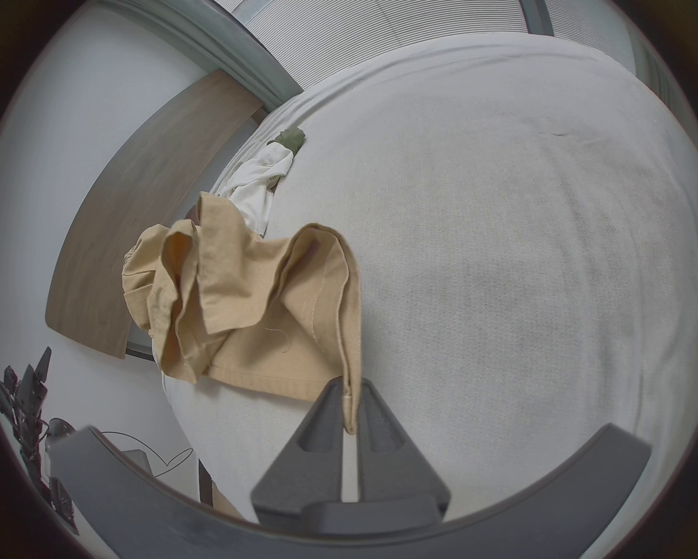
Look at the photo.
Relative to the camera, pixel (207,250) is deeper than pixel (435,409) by 0.04 metres.
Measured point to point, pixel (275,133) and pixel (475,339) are 0.72 metres apart.
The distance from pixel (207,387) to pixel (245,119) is 1.27 metres.
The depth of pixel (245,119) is 0.78 metres.
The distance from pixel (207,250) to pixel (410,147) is 0.22 metres.
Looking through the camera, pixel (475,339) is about 0.09 metres away.
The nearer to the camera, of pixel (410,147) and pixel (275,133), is pixel (410,147).
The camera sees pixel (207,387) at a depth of 0.20 metres.
